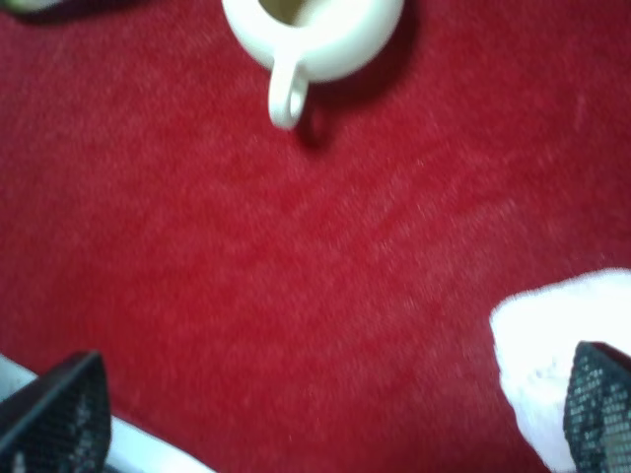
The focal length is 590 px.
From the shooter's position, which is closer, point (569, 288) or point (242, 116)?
point (569, 288)

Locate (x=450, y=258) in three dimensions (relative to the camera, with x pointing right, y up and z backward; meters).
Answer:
(0.076, -0.010, -0.333)

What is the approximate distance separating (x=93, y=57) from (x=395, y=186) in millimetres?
184

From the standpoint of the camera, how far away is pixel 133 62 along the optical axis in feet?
1.095

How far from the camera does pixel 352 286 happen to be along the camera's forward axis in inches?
13.47

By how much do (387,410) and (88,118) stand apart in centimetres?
24.3

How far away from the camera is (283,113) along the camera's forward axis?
28.0 centimetres

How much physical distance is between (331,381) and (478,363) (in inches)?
3.37

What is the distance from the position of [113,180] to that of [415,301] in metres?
0.188

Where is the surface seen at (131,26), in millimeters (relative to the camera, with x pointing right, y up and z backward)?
(-100, 118, -330)

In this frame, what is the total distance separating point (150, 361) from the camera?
366mm

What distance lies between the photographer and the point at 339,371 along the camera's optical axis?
35.3 centimetres

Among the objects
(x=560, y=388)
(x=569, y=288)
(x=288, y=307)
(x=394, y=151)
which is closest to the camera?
(x=560, y=388)

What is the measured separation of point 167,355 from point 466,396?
0.180 m

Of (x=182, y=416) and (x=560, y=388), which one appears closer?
(x=560, y=388)

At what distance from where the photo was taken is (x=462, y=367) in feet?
1.127

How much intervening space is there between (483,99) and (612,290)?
11.5cm

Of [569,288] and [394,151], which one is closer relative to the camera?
[569,288]

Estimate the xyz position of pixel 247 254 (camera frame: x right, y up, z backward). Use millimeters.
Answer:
(-38, -8, -346)

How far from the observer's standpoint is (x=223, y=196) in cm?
34.2

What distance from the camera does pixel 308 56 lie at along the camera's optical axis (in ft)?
0.887

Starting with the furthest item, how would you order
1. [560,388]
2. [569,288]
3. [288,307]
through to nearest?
[288,307] > [569,288] > [560,388]

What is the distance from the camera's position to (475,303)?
0.336 m
